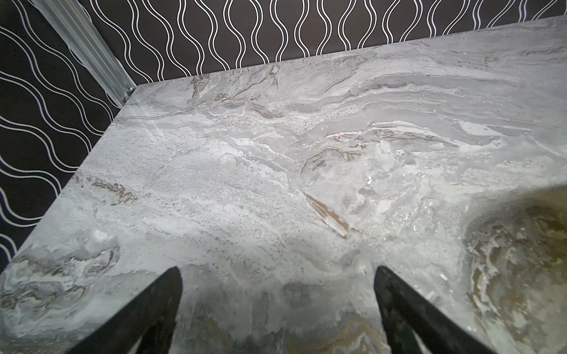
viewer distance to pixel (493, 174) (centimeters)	17.4
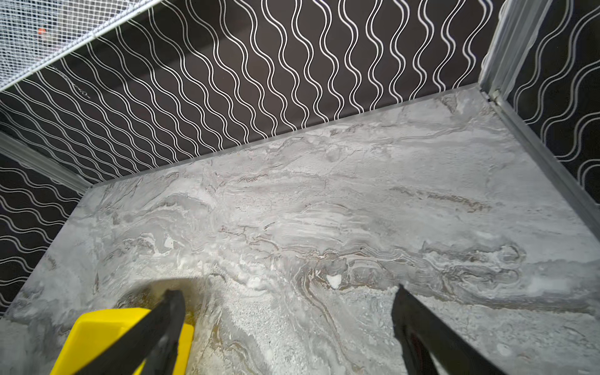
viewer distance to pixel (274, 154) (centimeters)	48.3
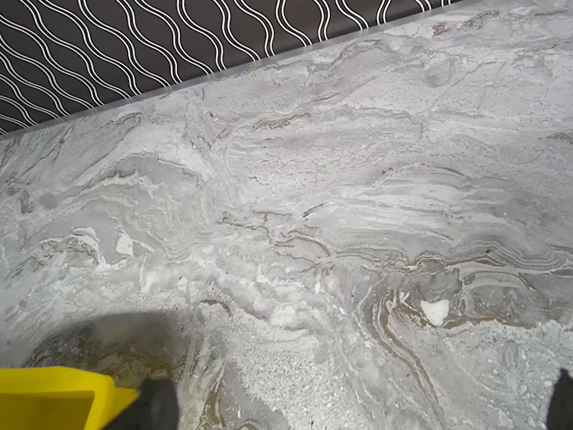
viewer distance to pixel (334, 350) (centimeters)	29.9
